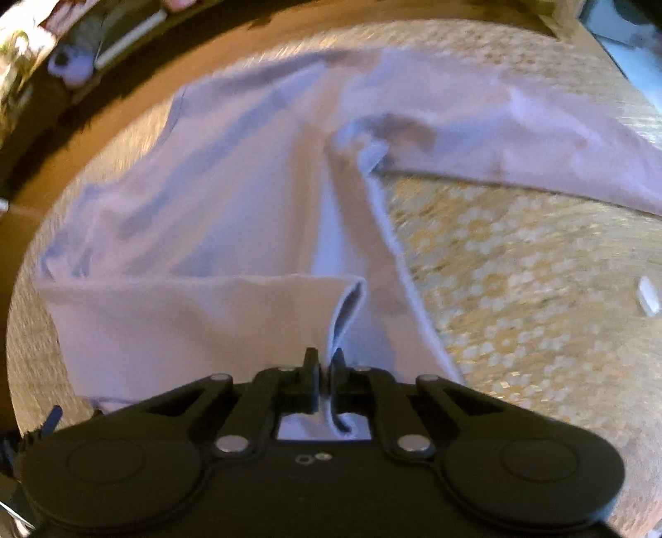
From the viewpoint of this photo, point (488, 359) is 18.6 cm away.
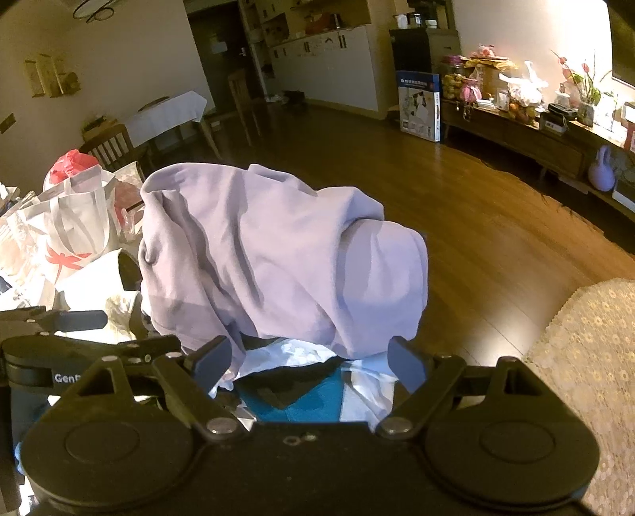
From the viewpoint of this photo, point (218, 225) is 28.4 cm away.
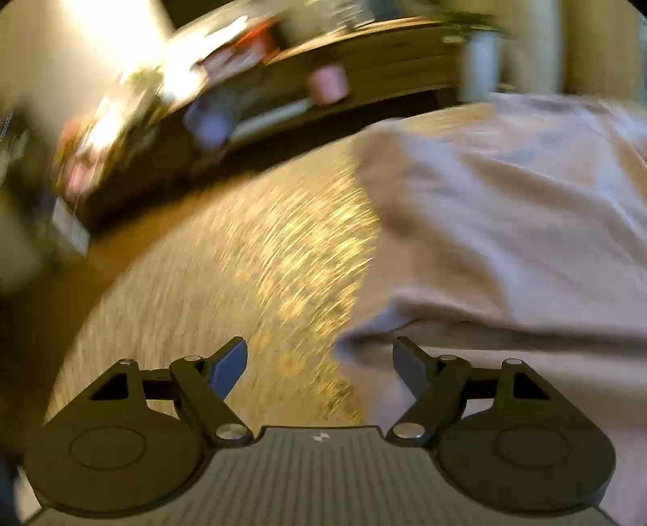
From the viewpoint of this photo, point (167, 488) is 3.9 cm away.
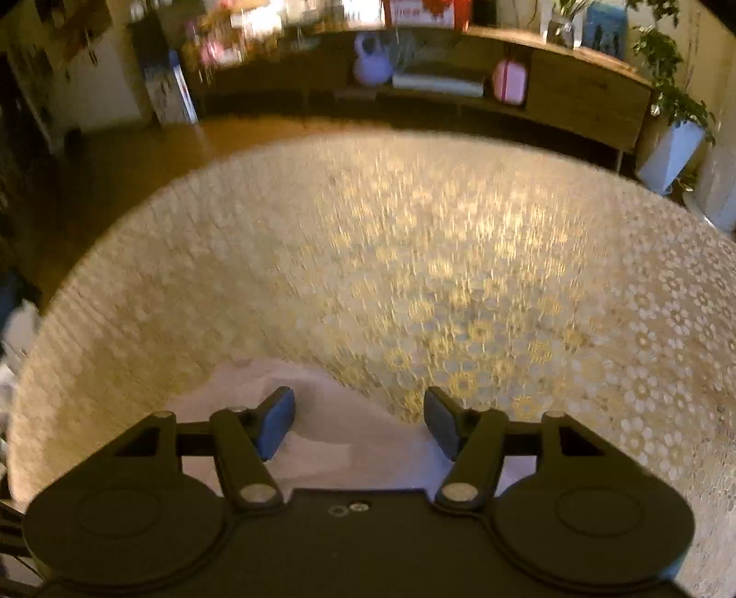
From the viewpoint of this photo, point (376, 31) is 110.5 cm away.
